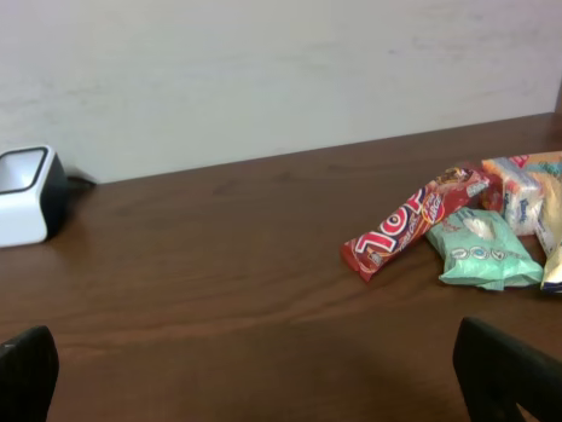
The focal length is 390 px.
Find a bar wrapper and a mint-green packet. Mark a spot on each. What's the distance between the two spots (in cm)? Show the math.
Bar wrapper: pixel (368, 252), depth ≈ 33.7 cm
Mint-green packet: pixel (488, 261), depth ≈ 30.9 cm
Difference in the image plane ≈ 8.8 cm
Depth difference = 33.7 - 30.9 = 2.8 cm
Total distance = √(difference in the image plane² + depth difference²) = √(8.8² + 2.8²) = 9.2 cm
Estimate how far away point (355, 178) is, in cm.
50.3
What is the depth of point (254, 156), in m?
0.596
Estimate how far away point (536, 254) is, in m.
0.340
